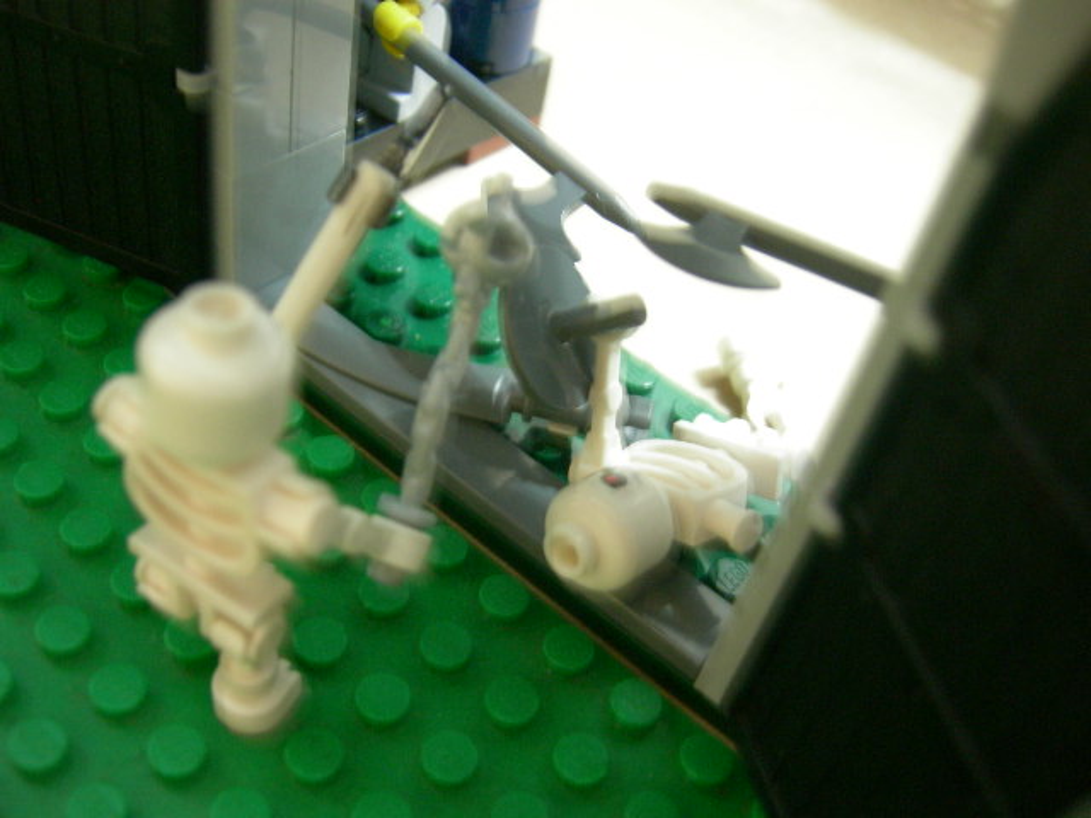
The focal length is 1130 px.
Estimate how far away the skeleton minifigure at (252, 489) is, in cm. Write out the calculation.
Endpoints: (369, 162), (245, 735)
True span ≈ 4.7 cm
Span in pixels = √((369 − 245)² + (735 − 162)²) = 586 px
Depth = focal length × true span ÷ span in pixels = 1130 × 4.7 ÷ 586 = 9.1 cm
